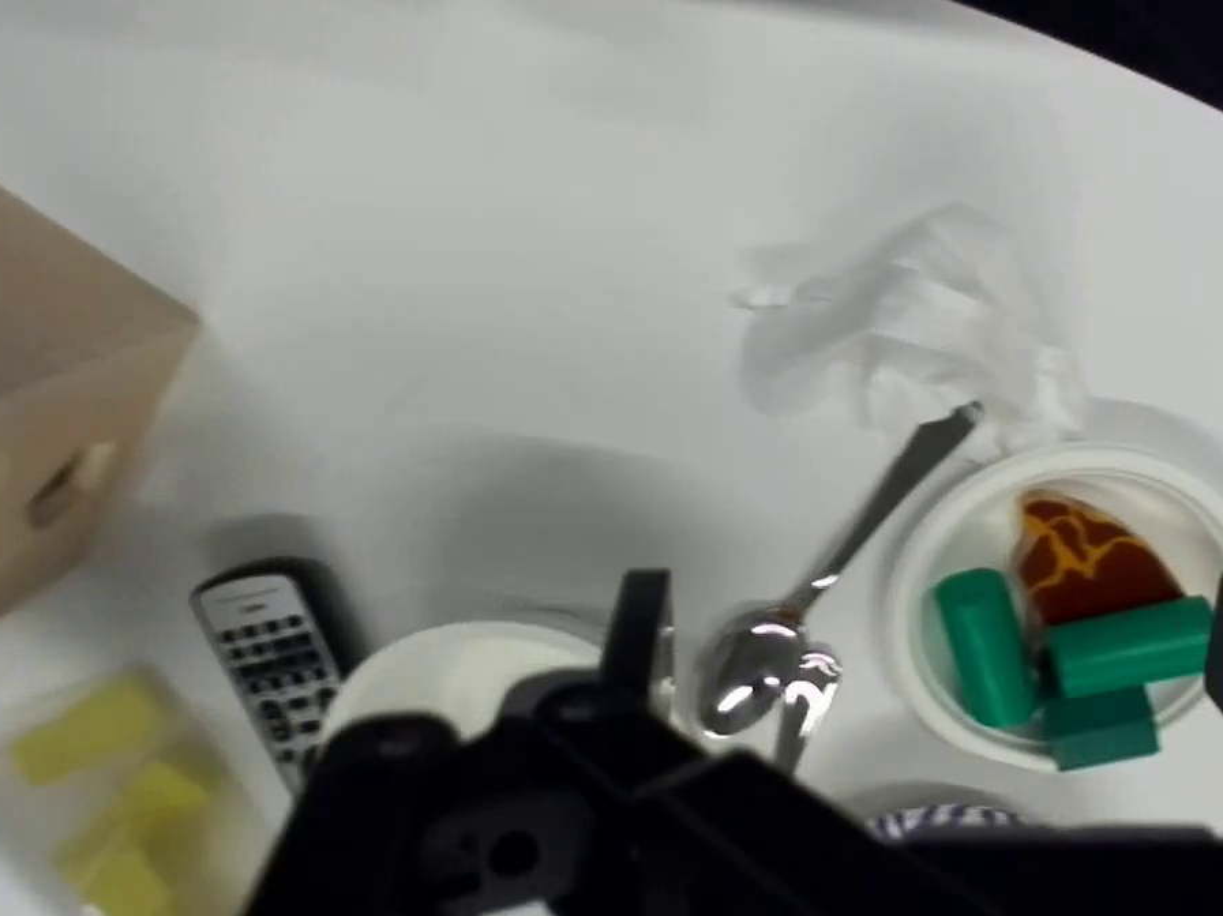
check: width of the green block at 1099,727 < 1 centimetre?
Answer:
no
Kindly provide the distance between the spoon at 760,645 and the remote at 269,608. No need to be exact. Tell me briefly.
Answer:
Just about 21 centimetres.
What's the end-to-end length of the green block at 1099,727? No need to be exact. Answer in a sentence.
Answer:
It measures roughly 4 centimetres.
